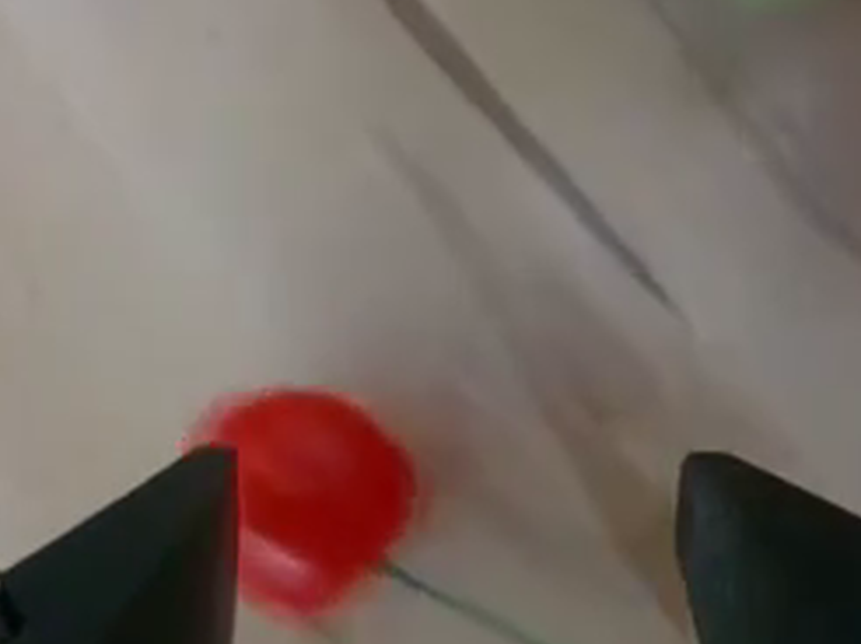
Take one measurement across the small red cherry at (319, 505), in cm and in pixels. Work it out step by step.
True span ≈ 2.3 cm
Opposite edges: (274, 389), (353, 591)
Apparent span = √((353 − 274)² + (591 − 389)²) = 217 px
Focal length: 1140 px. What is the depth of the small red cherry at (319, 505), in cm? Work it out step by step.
Depth = focal length × true span ÷ apparent span = 1140 × 2.3 ÷ 217 = 12.1 cm
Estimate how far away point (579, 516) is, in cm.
13.1
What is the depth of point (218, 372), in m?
0.139
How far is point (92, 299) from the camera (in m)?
0.143
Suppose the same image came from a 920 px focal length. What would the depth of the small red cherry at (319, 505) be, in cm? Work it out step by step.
Depth = focal length × true span ÷ apparent span = 920 × 2.3 ÷ 217 = 9.8 cm
